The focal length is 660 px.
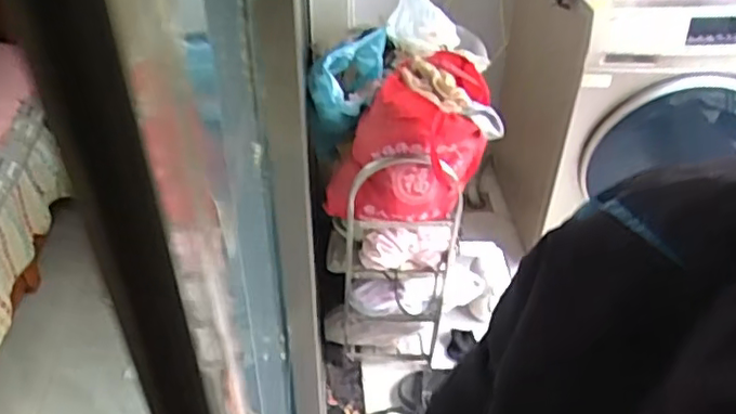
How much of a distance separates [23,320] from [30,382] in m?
0.162

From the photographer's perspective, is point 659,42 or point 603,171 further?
point 603,171

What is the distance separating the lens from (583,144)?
1.609m

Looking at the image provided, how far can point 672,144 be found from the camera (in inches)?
67.67

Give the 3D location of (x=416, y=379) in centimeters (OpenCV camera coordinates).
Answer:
(12.1, 43.5, 166.3)

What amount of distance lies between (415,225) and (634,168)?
2.172 feet

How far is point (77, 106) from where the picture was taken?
0.234 metres

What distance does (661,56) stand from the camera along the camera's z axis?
1.489 meters

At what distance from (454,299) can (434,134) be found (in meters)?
0.512

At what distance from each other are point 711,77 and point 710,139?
27.0 cm

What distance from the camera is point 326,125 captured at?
1403 millimetres

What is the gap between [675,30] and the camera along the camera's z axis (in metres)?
1.471

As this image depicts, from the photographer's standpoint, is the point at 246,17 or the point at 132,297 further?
the point at 246,17

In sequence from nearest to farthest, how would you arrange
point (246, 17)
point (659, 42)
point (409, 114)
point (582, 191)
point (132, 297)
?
point (132, 297)
point (246, 17)
point (409, 114)
point (659, 42)
point (582, 191)

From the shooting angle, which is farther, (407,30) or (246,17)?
(407,30)

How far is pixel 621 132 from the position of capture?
161.8 centimetres

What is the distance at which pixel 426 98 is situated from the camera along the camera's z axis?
1.267m

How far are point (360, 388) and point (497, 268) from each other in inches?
17.95

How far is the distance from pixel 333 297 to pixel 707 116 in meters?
1.053

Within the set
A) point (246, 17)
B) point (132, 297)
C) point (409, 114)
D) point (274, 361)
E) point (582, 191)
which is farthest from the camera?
point (582, 191)

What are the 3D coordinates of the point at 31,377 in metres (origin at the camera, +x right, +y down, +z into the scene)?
(-0.854, 0.433, 1.677)

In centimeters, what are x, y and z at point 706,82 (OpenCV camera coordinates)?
(77.8, -28.5, 151.9)

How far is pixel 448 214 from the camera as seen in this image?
1395 mm
